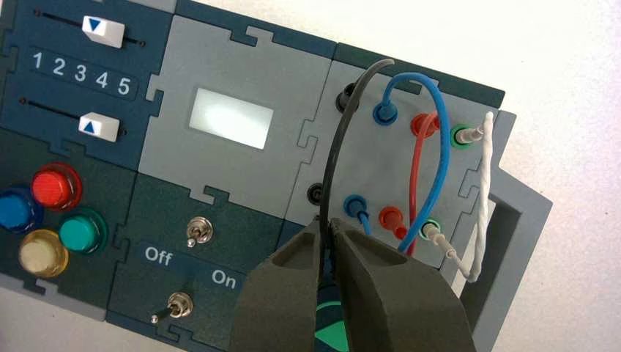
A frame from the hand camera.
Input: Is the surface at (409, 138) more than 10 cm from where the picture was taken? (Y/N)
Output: Y
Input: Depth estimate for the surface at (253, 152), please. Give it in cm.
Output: 19.0 cm
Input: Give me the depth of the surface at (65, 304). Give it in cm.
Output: 21.3 cm
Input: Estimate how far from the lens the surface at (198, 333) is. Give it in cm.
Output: 20.6 cm
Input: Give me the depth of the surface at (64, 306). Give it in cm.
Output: 21.3 cm
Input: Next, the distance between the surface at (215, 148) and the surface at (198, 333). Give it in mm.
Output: 124 mm
